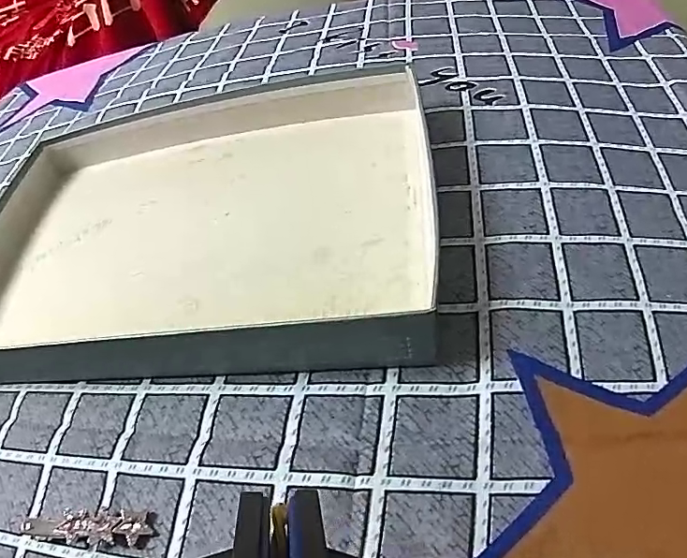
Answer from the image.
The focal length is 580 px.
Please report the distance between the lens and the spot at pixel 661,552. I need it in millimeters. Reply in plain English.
The depth of the spot at pixel 661,552 is 169mm.

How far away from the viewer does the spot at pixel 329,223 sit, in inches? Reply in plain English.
The range from the camera to the spot at pixel 329,223 is 12.3in.

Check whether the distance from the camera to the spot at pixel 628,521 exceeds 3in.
Yes.

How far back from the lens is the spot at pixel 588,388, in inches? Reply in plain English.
The spot at pixel 588,388 is at a depth of 8.7in.

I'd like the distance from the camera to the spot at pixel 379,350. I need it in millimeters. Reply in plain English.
The spot at pixel 379,350 lies at roughly 235mm from the camera.

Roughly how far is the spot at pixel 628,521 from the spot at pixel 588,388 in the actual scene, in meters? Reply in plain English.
The 3D distance between the spot at pixel 628,521 and the spot at pixel 588,388 comes to 0.059m.

